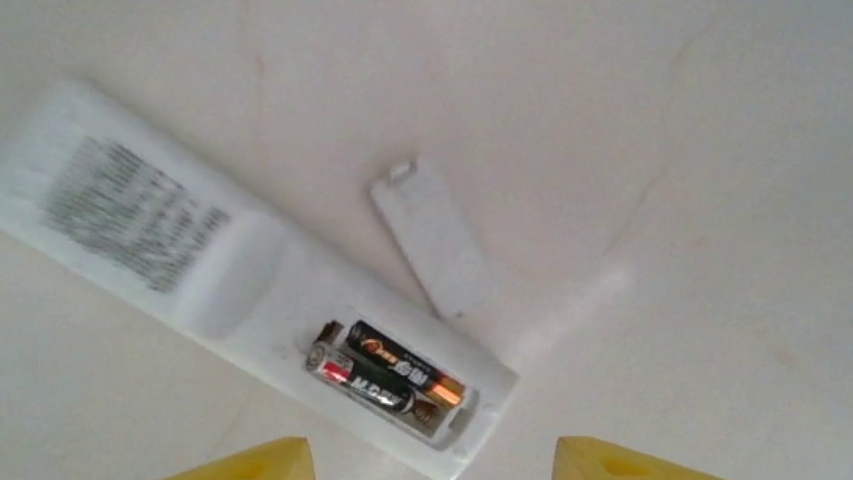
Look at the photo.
Operator: Please say whether the remote control is too wide for gripper fingers that open to 0.06 m. Answer yes or no.
Robot: No
Operator: To put the remote control where the batteries is, should it go right or left in the photo?
Robot: Right
Operator: Using the batteries as the origin, is the remote control up or down along the image's vertical axis?
Robot: Up
